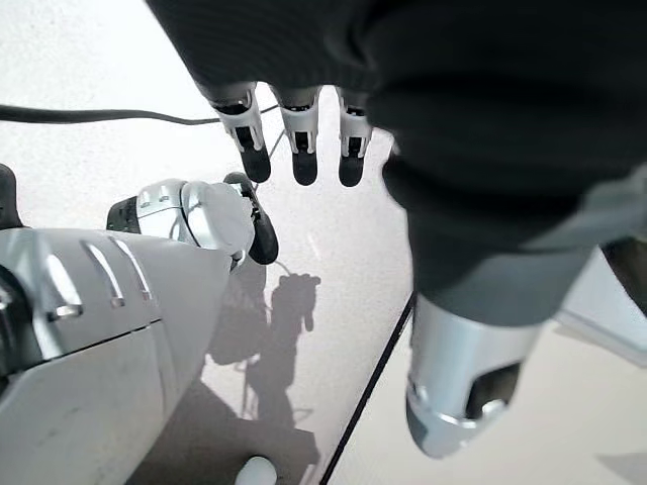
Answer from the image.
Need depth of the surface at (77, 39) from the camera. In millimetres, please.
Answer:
Approx. 591 millimetres.
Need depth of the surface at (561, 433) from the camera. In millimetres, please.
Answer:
Approx. 412 millimetres.
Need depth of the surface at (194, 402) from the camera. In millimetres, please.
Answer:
Approx. 768 millimetres.
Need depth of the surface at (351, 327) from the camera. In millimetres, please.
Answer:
Approx. 796 millimetres.
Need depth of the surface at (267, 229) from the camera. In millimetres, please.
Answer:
Approx. 670 millimetres.
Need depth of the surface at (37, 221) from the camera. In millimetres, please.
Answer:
Approx. 638 millimetres.
